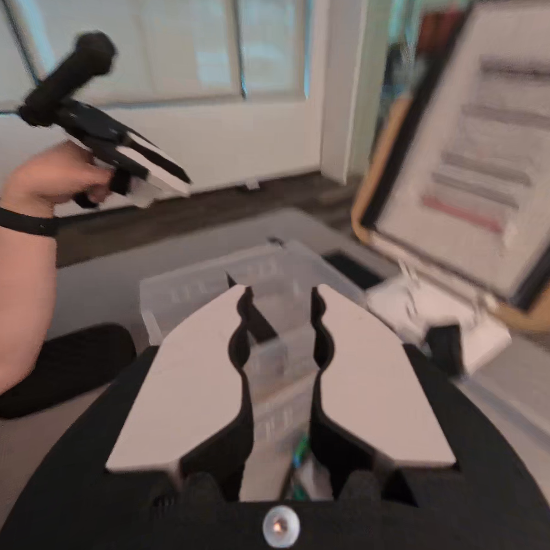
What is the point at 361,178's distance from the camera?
3.713 meters

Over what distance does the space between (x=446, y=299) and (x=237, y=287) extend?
1.968ft

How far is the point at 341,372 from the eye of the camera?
3.19 inches

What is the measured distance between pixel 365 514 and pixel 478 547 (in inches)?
0.73

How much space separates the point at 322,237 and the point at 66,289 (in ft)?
1.921

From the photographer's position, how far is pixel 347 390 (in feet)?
0.248

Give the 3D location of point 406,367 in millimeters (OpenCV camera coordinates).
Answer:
(36, 25, 82)

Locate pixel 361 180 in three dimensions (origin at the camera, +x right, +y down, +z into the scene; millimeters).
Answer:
(992, -1030, 3673)

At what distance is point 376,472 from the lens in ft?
0.193

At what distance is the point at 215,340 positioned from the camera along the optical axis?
0.313 ft

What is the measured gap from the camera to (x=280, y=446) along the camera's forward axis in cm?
37.0

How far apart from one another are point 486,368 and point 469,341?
0.057 m

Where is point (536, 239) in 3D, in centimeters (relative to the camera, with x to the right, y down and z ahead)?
(30.3, -3.8, 36.1)

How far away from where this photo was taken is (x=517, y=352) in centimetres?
49.9

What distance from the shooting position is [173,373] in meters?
0.083

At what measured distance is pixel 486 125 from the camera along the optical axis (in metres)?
0.408
